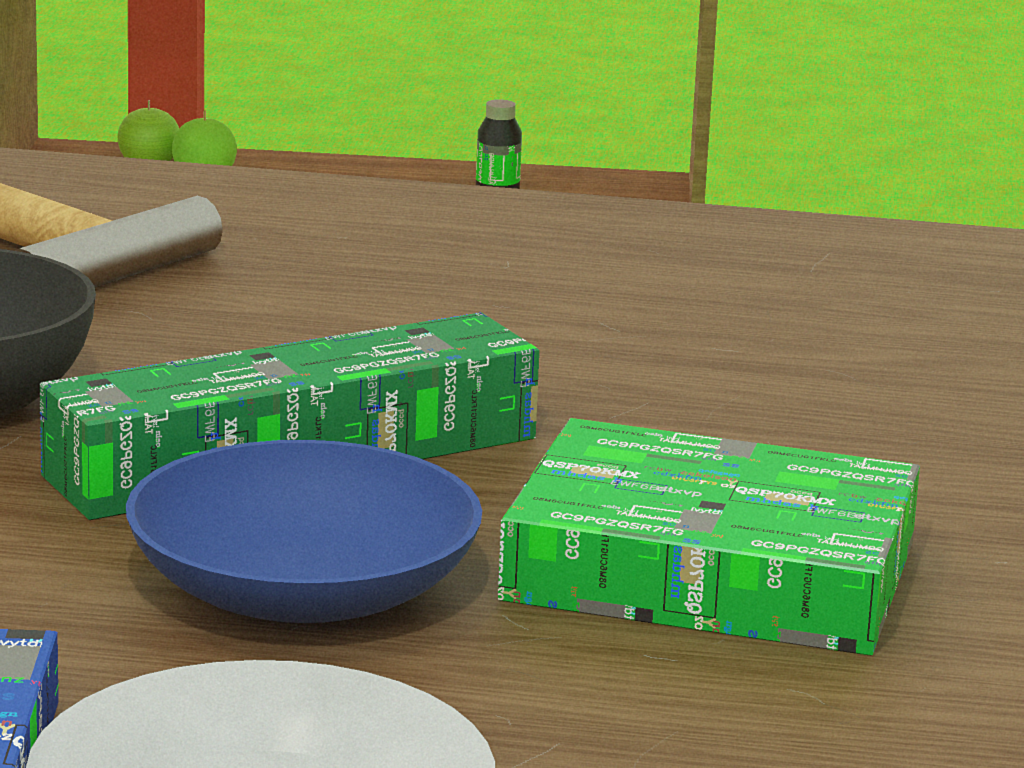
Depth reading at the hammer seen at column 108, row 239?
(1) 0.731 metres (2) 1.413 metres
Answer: (2) 1.413 metres
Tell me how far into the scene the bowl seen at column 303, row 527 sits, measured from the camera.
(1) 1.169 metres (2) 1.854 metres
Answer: (1) 1.169 metres
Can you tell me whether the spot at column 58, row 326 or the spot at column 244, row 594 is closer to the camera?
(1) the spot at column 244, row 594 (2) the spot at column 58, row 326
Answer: (1) the spot at column 244, row 594
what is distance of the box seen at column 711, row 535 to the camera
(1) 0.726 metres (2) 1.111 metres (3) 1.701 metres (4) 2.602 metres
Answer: (2) 1.111 metres
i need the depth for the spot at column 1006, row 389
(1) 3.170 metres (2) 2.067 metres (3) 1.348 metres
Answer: (3) 1.348 metres
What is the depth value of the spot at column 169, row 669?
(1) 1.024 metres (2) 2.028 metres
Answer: (1) 1.024 metres
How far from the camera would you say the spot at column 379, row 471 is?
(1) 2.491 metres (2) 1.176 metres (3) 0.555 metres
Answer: (2) 1.176 metres
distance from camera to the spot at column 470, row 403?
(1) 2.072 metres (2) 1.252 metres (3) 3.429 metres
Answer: (2) 1.252 metres
